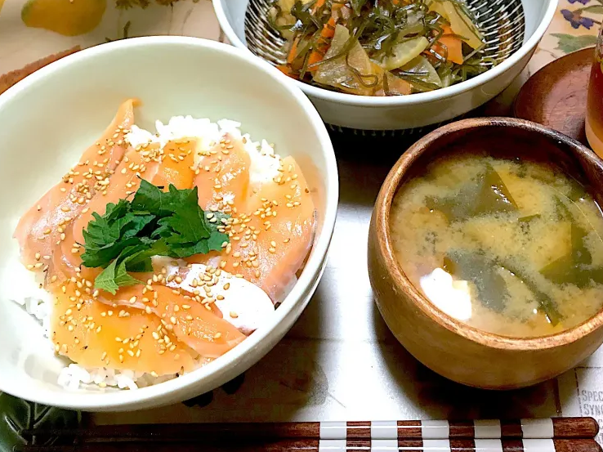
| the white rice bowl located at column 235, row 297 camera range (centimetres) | 32.2 |
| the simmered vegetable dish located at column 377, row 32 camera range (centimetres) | 39.7 |
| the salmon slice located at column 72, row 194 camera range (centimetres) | 35.5 |
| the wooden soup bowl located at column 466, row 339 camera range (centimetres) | 28.1 |
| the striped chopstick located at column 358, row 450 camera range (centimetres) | 32.0 |
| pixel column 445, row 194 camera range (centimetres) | 33.6 |
